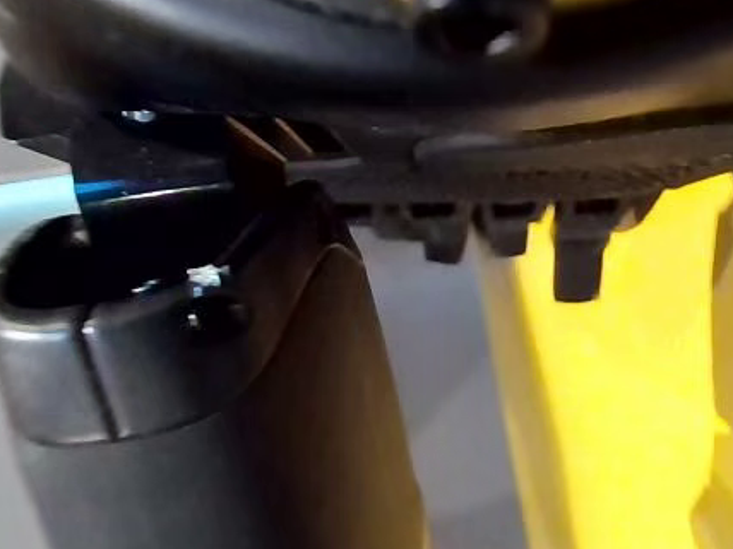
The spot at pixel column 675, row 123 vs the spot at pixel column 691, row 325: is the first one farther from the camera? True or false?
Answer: False
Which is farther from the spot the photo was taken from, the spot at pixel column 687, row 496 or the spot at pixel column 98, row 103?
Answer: That's the spot at pixel column 687, row 496.
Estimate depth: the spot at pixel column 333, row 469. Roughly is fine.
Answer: Depth: 3 in.
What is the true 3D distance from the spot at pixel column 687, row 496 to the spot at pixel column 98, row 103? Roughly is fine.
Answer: My estimate is 7 in.
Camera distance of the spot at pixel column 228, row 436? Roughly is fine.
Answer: About 2 in from the camera.
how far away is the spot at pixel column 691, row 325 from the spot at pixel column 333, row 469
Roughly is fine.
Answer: I'd say 4 in.
